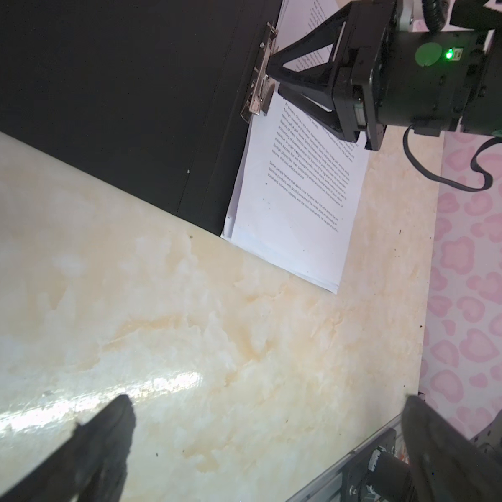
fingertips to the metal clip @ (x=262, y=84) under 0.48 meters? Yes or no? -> Yes.
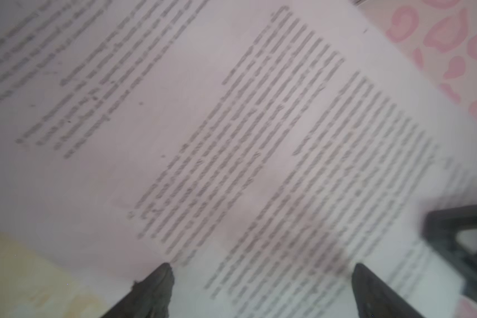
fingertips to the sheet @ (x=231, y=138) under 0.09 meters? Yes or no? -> Yes.
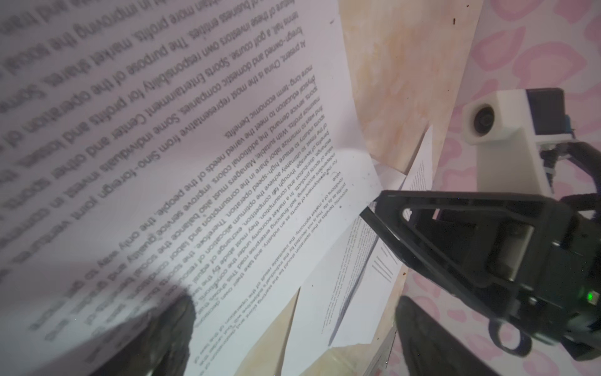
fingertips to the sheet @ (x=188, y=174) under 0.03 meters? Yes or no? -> No.
